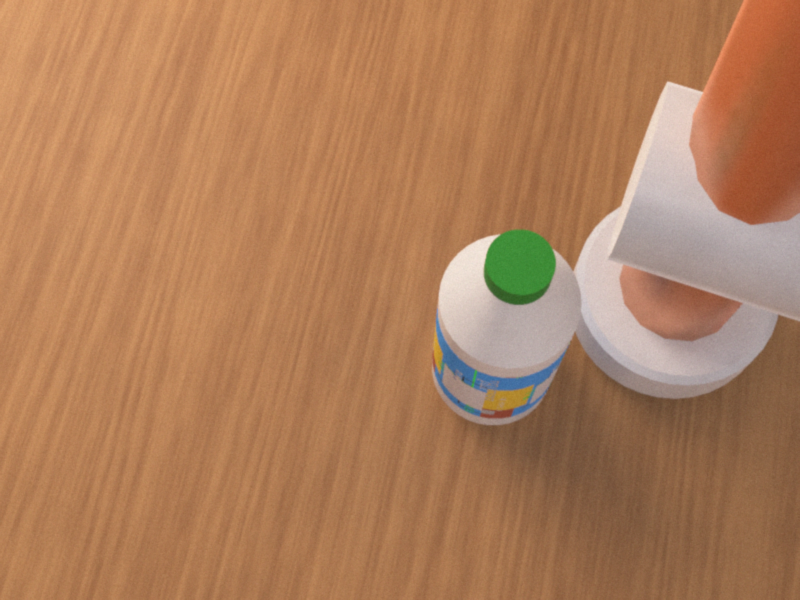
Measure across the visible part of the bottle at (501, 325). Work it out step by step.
Actual size ~ 6.4 cm
Edges: (439, 296), (563, 355)
Size in the image = sqrt((563 - 439)**2 + (355 - 296)**2) = 137 px
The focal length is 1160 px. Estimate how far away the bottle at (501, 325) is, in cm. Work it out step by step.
Distance from the camera = focal length * actual size / size in the image = 1160 * 6.4 / 137 = 54.2 cm
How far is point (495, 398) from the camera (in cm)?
57.5
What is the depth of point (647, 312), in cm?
59.3
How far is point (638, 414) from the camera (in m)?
0.631
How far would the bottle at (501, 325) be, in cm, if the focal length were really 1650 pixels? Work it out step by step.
Distance from the camera = focal length * actual size / size in the image = 1650 * 6.4 / 137 = 77.1 cm
